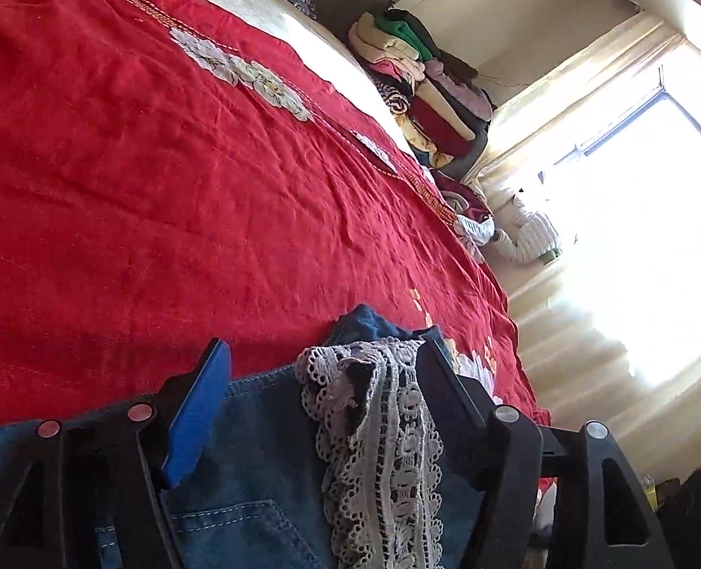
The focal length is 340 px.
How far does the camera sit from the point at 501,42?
187.3 cm

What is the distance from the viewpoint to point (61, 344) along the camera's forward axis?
0.276ft

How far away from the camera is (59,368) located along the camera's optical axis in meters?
0.08

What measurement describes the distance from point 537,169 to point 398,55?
3.512ft

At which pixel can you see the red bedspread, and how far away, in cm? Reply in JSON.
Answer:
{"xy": [134, 202], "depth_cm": 13.4}

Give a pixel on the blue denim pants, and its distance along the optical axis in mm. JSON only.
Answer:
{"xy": [261, 520], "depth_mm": 98}

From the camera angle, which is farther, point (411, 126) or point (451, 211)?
point (411, 126)

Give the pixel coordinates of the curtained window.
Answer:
(629, 229)

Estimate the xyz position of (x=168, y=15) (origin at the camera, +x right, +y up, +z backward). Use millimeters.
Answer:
(-198, 299, -247)

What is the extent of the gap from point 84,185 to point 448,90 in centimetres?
190.7

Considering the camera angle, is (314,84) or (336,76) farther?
(336,76)

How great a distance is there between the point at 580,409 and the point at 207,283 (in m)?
1.76

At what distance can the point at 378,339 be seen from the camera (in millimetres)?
194

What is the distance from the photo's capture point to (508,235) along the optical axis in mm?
1746

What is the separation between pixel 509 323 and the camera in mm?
592

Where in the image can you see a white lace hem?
[382,449]

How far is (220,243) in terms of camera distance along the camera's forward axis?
168mm

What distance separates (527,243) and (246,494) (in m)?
1.85

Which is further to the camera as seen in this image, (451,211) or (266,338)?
(451,211)

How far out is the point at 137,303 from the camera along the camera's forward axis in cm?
11.7

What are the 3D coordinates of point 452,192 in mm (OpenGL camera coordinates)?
(549, 483, -1710)
